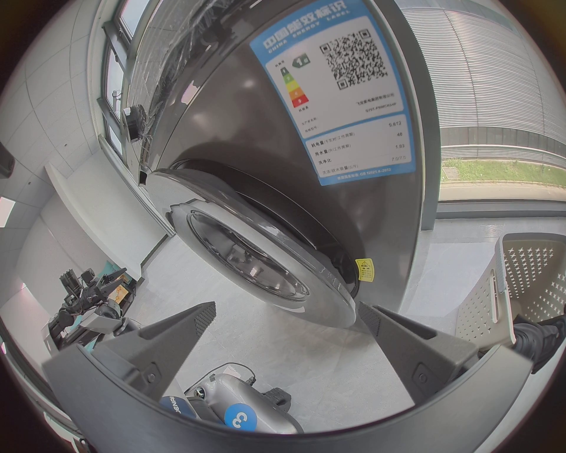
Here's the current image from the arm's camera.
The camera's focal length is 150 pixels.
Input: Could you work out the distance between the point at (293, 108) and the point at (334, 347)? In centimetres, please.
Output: About 67.2 cm
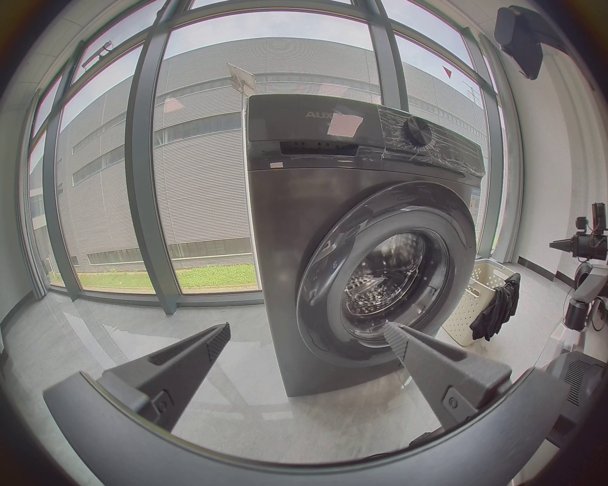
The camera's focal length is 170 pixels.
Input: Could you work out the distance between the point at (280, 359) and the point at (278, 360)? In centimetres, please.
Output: About 0.9 cm
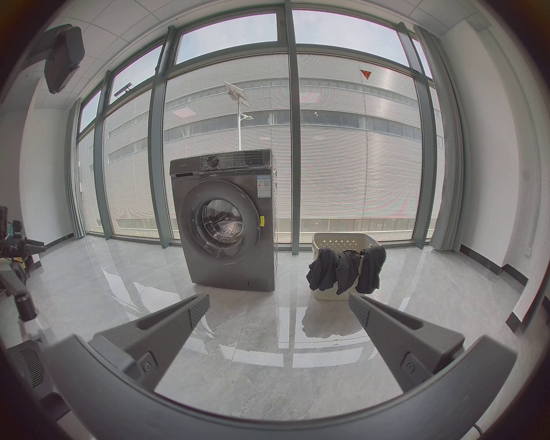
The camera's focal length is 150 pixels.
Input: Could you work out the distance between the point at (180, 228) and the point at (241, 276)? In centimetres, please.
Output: About 47.1 cm
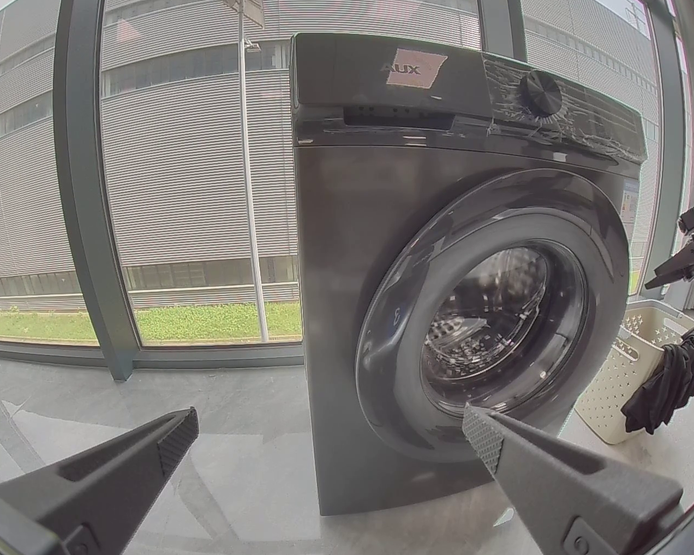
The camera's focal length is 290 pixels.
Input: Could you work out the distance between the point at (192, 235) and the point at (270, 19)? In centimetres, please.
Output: About 78.1 cm
